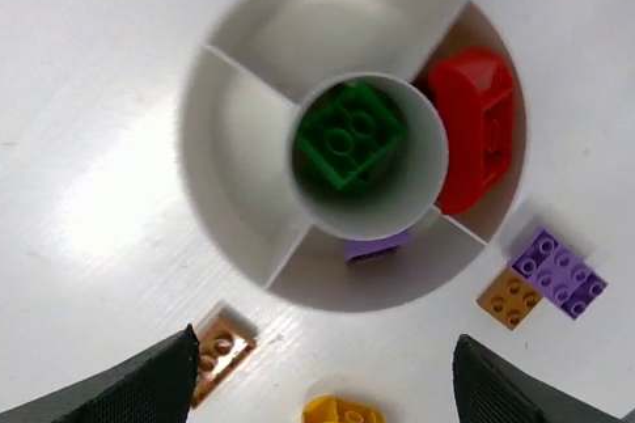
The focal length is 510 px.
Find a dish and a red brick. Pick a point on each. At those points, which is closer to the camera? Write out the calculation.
Dish: pixel (238, 132), depth ≈ 28.4 cm
Red brick: pixel (477, 125), depth ≈ 19.4 cm
Comparison: 19.4 < 28.4
Closer: red brick
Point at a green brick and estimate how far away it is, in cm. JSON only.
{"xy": [347, 135], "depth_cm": 22.8}
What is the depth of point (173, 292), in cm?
32.6
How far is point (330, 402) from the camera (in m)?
0.359
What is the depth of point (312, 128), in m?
0.224
